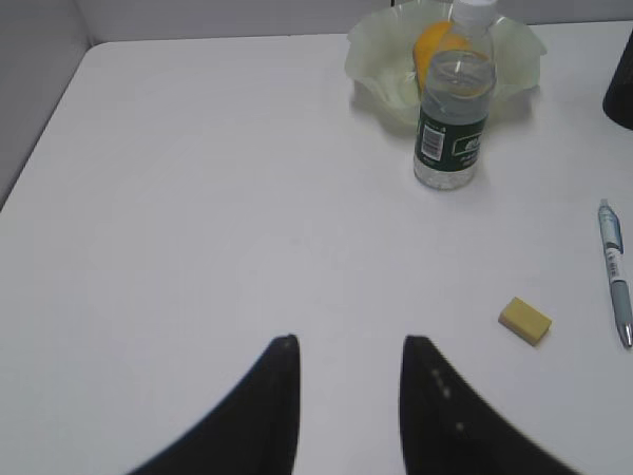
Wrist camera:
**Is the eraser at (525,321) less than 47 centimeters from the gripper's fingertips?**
Yes

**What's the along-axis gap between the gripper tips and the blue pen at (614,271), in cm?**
Close to 27.9 centimeters.

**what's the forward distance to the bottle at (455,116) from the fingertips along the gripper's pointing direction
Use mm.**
I'd say 336 millimeters.

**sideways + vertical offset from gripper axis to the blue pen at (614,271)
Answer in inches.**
You'd move 8.5 inches to the right and 3.9 inches down.

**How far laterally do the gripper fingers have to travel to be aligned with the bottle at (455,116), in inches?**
About 3.6 inches to the right, I think.

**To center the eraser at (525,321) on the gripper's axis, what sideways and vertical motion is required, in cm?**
The alignment correction needed for the eraser at (525,321) in the gripper frame is 13.4 centimeters to the right and 12.2 centimeters down.

